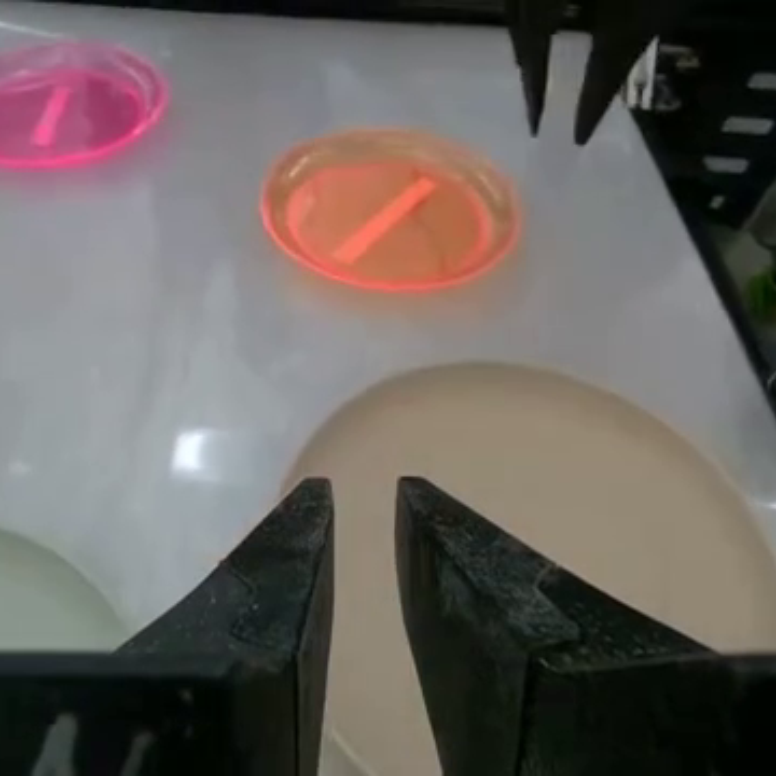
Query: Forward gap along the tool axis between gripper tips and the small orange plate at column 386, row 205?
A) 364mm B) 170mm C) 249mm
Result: A
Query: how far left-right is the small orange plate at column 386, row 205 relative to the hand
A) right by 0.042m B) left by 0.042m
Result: A
